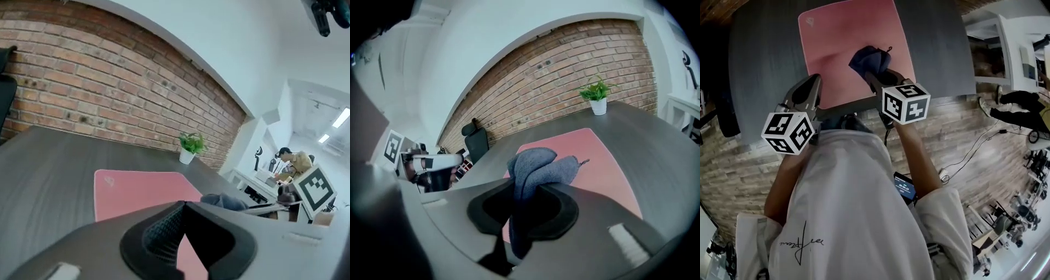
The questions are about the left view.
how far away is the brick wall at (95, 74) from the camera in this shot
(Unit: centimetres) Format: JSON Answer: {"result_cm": 48.2}
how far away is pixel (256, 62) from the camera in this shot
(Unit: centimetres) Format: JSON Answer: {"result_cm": 84.4}
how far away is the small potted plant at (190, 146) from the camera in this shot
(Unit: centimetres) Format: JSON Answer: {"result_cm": 72.1}
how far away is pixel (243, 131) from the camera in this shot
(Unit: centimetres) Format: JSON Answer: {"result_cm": 127.5}
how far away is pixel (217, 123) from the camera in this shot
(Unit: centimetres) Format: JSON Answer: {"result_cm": 105.3}
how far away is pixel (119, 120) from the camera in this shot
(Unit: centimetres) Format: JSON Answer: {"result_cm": 63.1}
